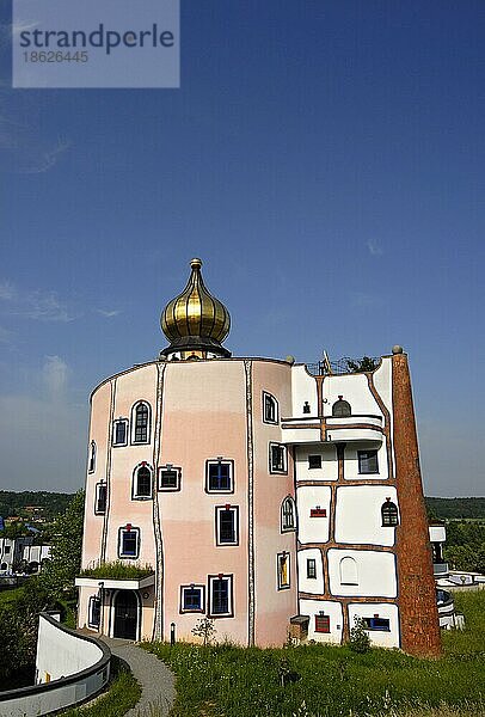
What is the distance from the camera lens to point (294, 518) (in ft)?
85.2

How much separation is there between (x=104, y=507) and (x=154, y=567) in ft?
12.6

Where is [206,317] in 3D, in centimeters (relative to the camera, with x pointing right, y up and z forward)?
(-176, 199, 2927)

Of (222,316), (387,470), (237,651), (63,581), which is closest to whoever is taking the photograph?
(237,651)

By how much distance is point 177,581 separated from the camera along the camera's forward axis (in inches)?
915

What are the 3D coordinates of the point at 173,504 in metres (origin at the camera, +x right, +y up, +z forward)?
(-2.73, -5.81, 24.06)

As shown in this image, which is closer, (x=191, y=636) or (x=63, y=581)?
(x=191, y=636)

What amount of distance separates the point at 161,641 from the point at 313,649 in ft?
18.7

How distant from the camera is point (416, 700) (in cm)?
1418

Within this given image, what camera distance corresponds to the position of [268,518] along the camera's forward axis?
24.5 metres

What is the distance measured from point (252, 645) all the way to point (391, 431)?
1000 cm

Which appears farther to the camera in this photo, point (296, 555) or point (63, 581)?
point (63, 581)

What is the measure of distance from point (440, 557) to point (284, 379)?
459 inches

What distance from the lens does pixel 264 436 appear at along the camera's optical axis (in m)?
25.2

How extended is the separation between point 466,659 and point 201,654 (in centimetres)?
942

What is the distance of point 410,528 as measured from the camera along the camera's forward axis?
78.7 feet

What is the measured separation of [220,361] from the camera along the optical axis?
2552cm

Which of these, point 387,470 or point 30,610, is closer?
point 387,470

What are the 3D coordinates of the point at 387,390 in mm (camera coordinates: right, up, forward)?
(6159, -1343, 25719)

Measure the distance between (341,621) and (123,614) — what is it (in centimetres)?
865

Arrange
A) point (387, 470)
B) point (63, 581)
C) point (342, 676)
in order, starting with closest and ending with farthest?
point (342, 676) < point (387, 470) < point (63, 581)

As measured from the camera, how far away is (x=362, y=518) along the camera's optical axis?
24828mm

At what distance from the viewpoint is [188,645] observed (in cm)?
2186
